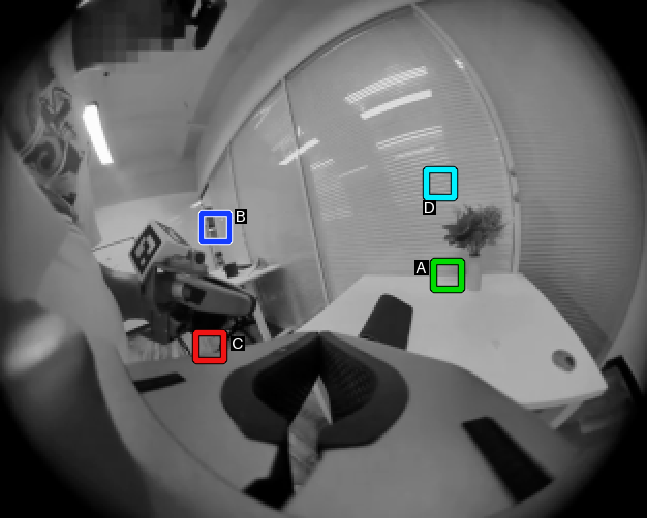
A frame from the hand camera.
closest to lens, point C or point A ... point A
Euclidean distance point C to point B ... 203.3cm
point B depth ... 250.2cm
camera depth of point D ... 56.7cm
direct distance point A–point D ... 44.5cm
